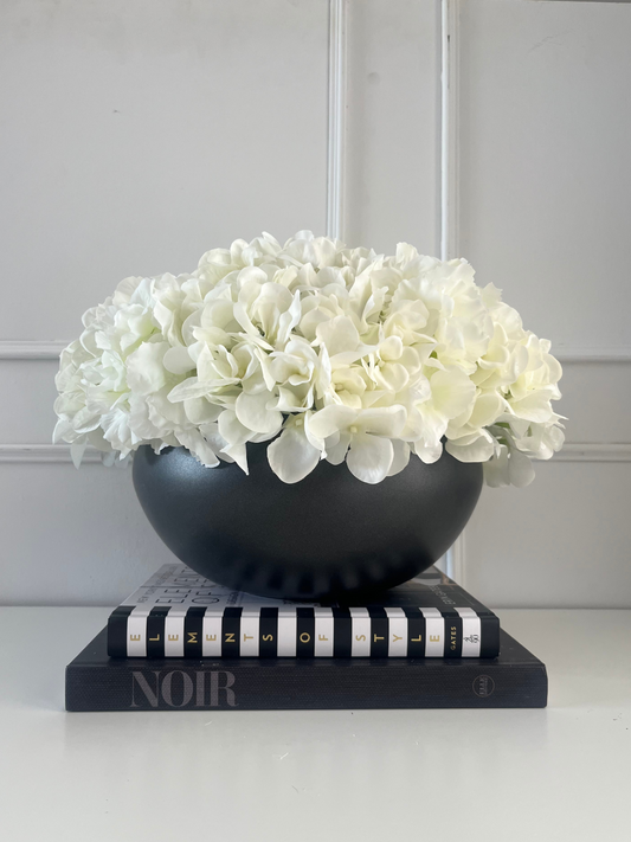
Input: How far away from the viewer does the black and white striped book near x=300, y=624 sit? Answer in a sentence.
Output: The camera is 0.685 m from the black and white striped book near x=300, y=624.
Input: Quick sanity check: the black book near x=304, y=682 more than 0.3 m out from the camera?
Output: Yes.
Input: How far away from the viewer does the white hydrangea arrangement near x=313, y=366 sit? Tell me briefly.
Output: Looks like 0.624 m.
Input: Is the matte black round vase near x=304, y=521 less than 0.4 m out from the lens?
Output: No.
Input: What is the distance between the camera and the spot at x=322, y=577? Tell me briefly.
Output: Roughly 0.692 m from the viewpoint.
